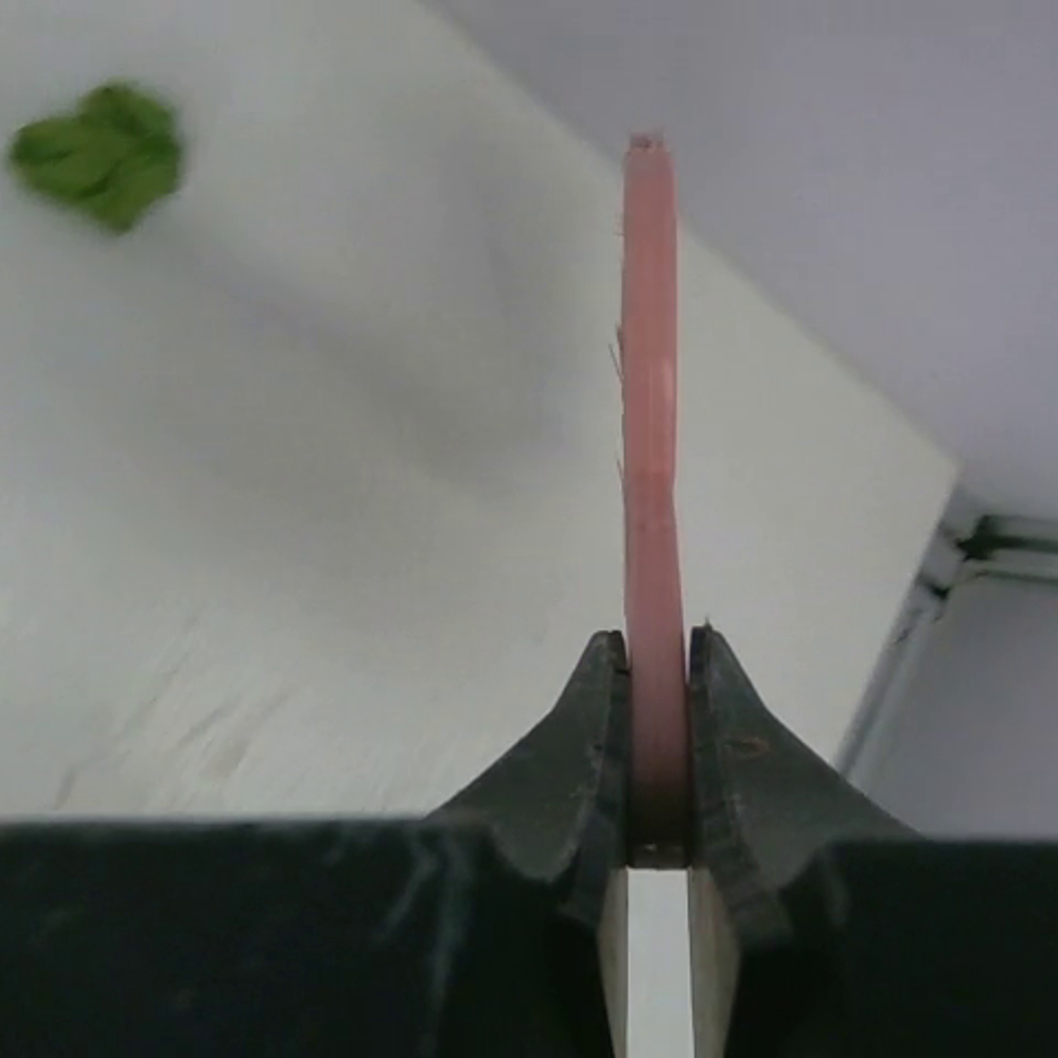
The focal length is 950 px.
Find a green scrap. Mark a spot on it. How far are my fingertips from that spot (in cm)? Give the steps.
Where the fingertips would meet: pixel (662, 651), depth ≈ 14.9 cm
Green scrap: pixel (100, 155), depth ≈ 27.4 cm
Forward = object depth − fingertip depth = 27.4 − 14.9 = 12.5 cm
Right of the fingertips ≈ -16.4 cm
Down from the fingertips ≈ -12.9 cm
Distance = √(forward² + right² + down²) = √(12.5² + (-16.4)² + (-12.9)²) = 24.3 cm
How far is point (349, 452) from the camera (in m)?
0.326
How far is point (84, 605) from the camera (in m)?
0.289
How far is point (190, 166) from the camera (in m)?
0.292
